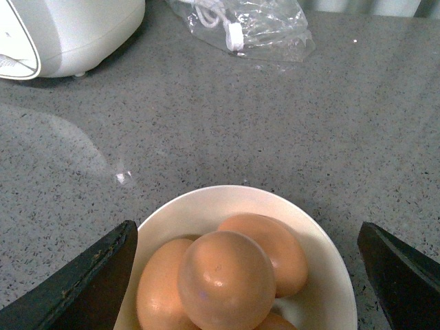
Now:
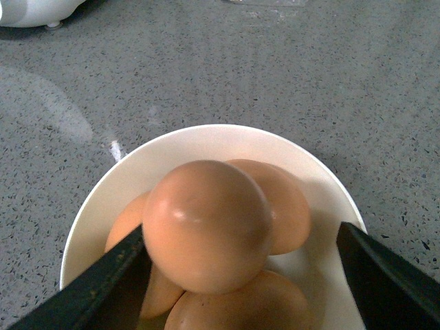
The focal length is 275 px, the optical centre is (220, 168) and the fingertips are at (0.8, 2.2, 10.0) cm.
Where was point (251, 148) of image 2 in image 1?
[255, 204]
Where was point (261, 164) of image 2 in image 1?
[263, 218]
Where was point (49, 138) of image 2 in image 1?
[78, 183]
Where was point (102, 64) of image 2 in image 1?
[123, 113]
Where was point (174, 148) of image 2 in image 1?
[192, 205]
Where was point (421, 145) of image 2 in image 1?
[403, 196]
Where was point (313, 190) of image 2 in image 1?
[309, 243]
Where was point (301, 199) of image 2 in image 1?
[298, 250]
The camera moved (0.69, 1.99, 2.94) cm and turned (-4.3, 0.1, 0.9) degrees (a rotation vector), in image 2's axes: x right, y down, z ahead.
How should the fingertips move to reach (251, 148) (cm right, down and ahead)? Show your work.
In image 1: (255, 204)
Lens distortion: small
With the camera's turn undone = (255, 204) rotated by (4.3, -0.1, -0.9) degrees = (255, 183)
Shift in y = 183 − 148 = 35 px
Pixels from centre = 183 − 168 = 15 px
Depth = (focal length × move down − pixels from centre × move ahead) / shift = (275 × 1.99 − 15 × 2.94) / 35 = (547.25 − 44.1) / 35 = 503.15 / 35 = 14.4 cm
Right of the camera = (x − centre x) × depth / focal length = (251 − 220) × 14.4 / 275 = 1.6 cm
Down from the camera = (y − centre y) × depth / focal length = (148 − 168) × 14.4 / 275 = -1.0 cm
Offset = (right, down, depth) − fingertips = (1.6, -1.0, 14.4) − (0.8, 2.2, 10.0) = (0.8, -3.2, 4.4) cm
If I closed now, would that point be between the fingertips? no
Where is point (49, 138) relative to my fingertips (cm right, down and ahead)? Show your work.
In image 1: (78, 183)
Lens distortion: small
With the camera's turn undone = (78, 183) rotated by (4.3, -0.1, -0.9) degrees = (78, 165)
Shift in x = 78 − 49 = 29 px
Pixels from centre = 78 − 220 = -142 px
Depth = (focal length × move right − pixels from centre × move ahead) / shift = (275 × 0.69 − (-142) × 2.94) / 29 = (189.75 − (-417.48)) / 29 = 607.23 / 29 = 20.9 cm
Right of the camera ≈ -13.2 cm
Down from the camera ≈ -2.3 cm
Offset = (right, down, depth) − fingertips = (-13.2, -2.3, 20.9) − (0.8, 2.2, 10.0) = (-14.0, -4.5, 10.9) cm
If I closed now, would that point be between the fingertips? no
